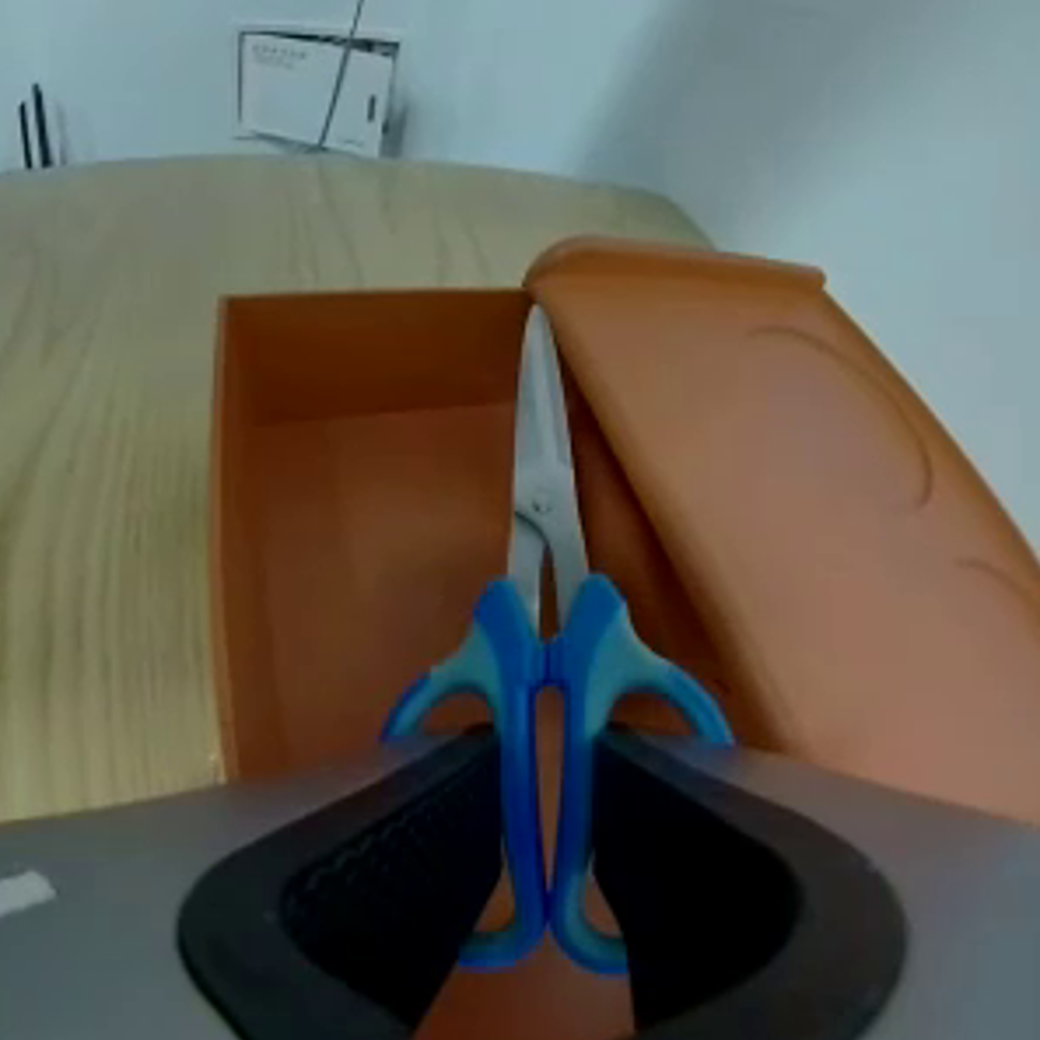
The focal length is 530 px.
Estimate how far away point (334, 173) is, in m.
0.295
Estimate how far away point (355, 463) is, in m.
0.174
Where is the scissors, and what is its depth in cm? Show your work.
Location: (509, 660)
Edge pixels: (472, 627), (723, 715)
Size in the image = √((723 - 472)² + (715 - 627)²) = 266 px
Actual size ≈ 5.5 cm
Distance from the camera = focal length × actual size / size in the image = 530 × 5.5 / 266 = 11.0 cm
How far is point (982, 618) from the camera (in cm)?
13.2
